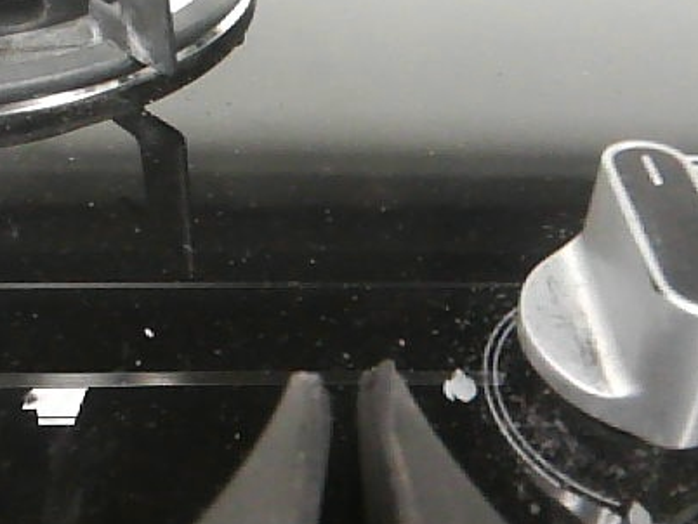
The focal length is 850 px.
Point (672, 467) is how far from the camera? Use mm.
152 millimetres.
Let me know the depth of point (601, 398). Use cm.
14.3 centimetres.
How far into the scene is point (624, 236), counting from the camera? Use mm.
142 millimetres.
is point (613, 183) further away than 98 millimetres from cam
Yes.
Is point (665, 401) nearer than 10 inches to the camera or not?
Yes.
